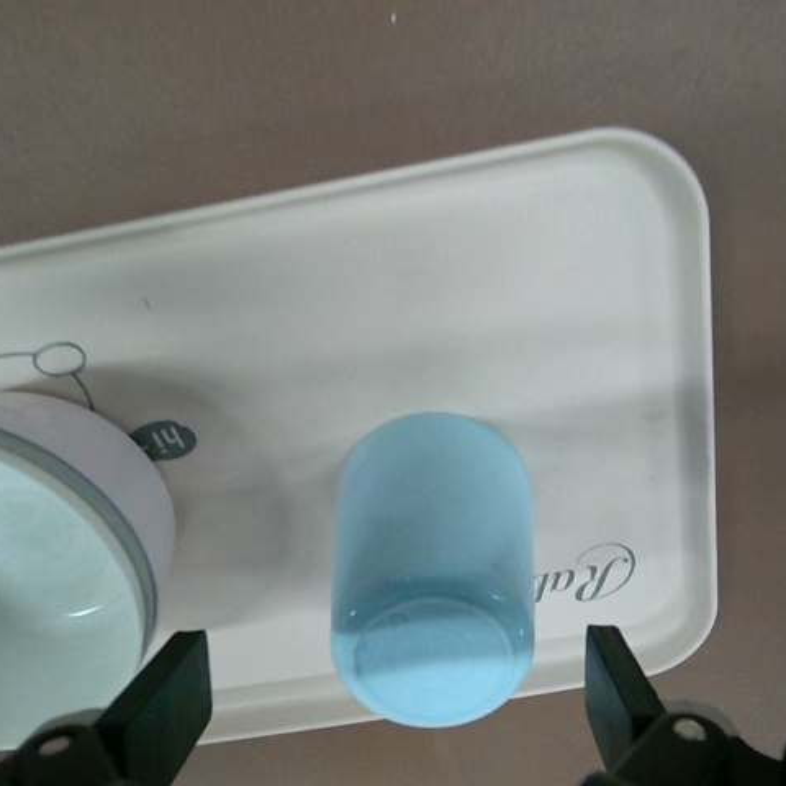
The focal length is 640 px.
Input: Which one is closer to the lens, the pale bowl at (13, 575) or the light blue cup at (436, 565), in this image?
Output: The light blue cup
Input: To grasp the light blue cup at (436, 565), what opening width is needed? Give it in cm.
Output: 5.9 cm
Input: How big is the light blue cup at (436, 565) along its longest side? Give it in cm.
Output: 10.2 cm
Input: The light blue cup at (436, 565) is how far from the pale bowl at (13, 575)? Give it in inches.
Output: 7.0 in
